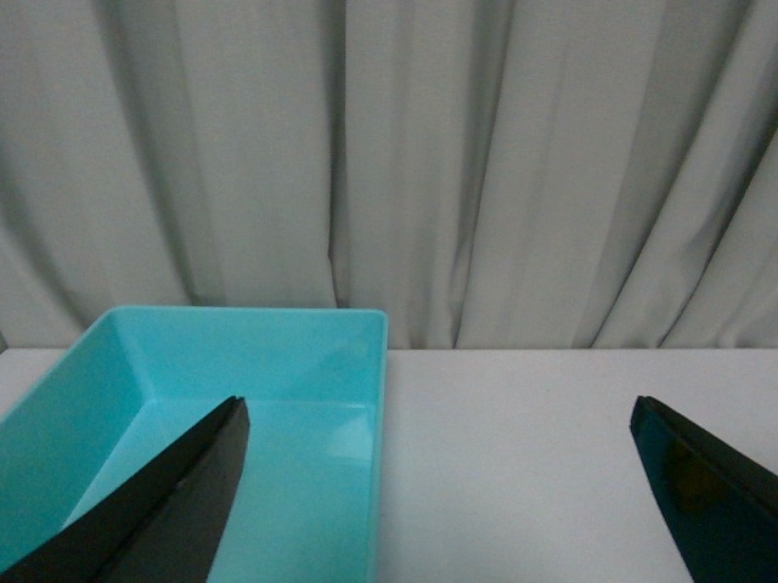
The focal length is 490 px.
How far must the arm move sideways so the gripper is aligned with the turquoise bin located at (147, 371)?

Close to 23.1 cm to the left.

Along the approach direction, how far is the turquoise bin located at (147, 371) past the fingertips?

I'd say 27.5 cm.

